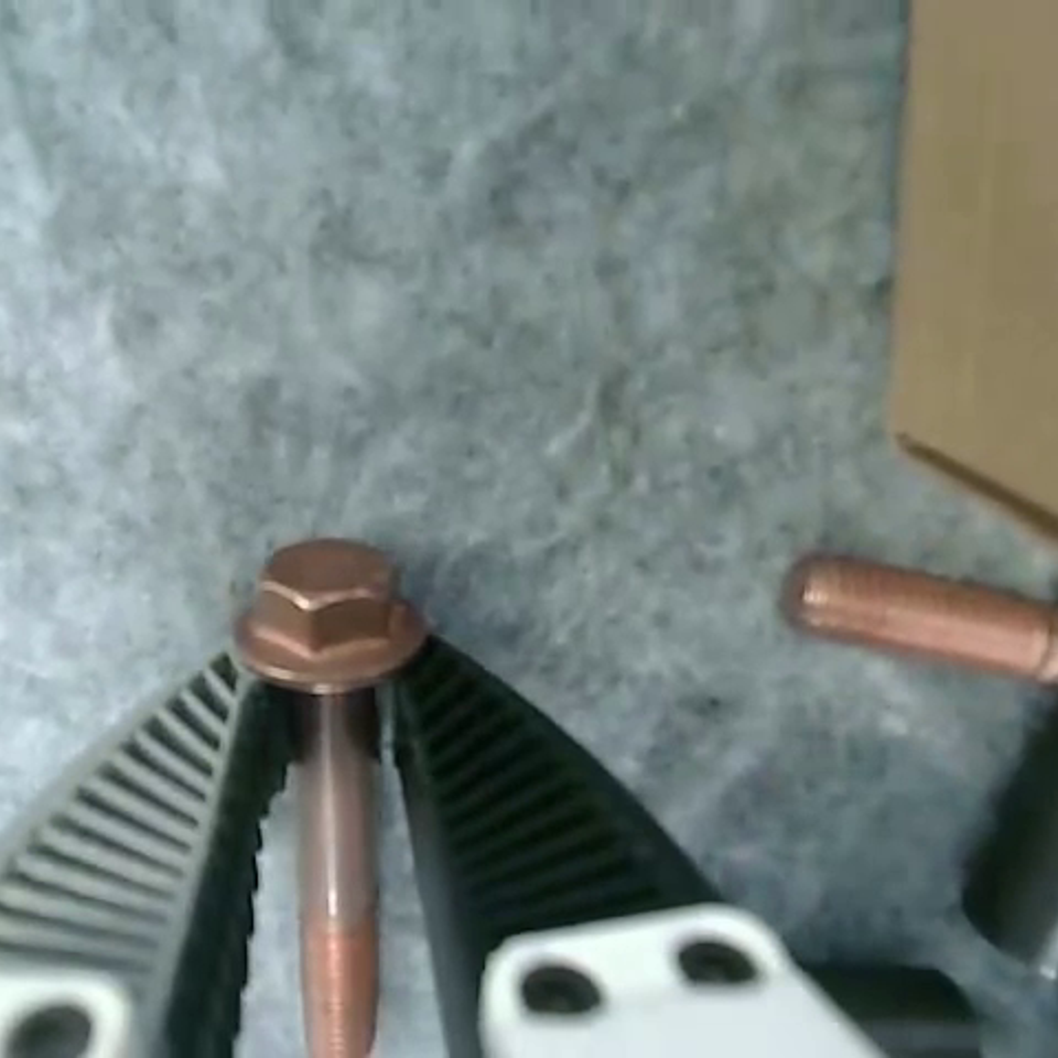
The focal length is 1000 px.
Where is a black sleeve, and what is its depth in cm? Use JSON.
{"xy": [1054, 849], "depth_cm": 11.6}
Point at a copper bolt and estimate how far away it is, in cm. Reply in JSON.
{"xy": [329, 622], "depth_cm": 10.4}
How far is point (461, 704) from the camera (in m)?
0.107
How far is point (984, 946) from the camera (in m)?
0.136
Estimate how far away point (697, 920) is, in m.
0.076
